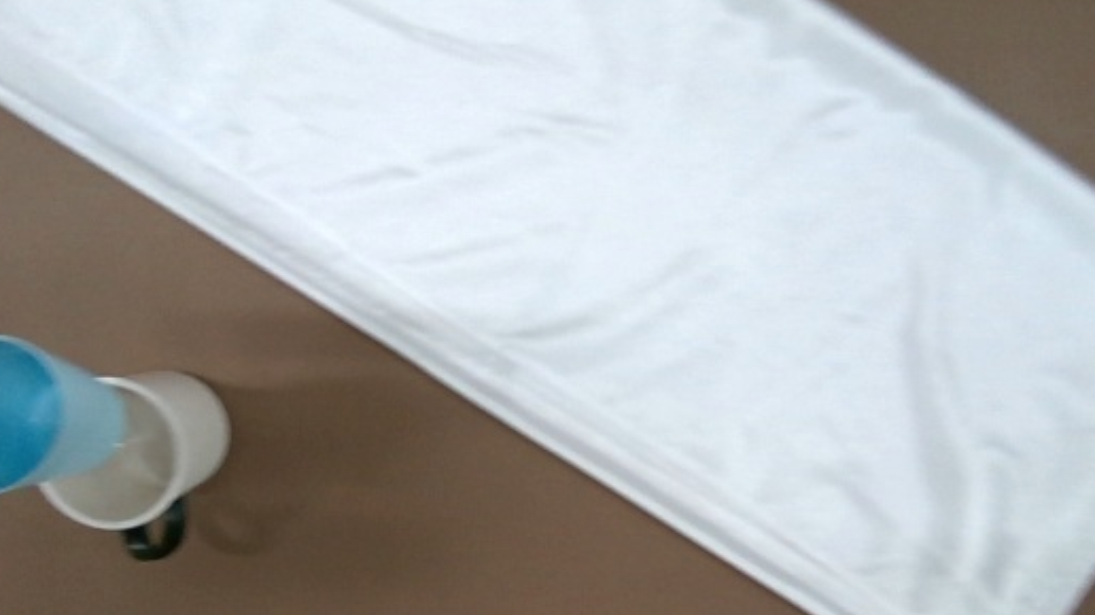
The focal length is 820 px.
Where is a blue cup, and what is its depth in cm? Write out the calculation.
Position in the image: (47, 420)
Edges: (6, 337), (34, 481)
Apparent size = sqrt((34 - 6)^2 + (481 - 337)^2) = 147 px
Actual size ≈ 6.7 cm
Depth = focal length * actual size / apparent size = 820 * 6.7 / 147 = 37.4 cm
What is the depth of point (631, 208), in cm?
56.6
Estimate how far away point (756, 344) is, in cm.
57.6
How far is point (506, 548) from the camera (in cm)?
59.2
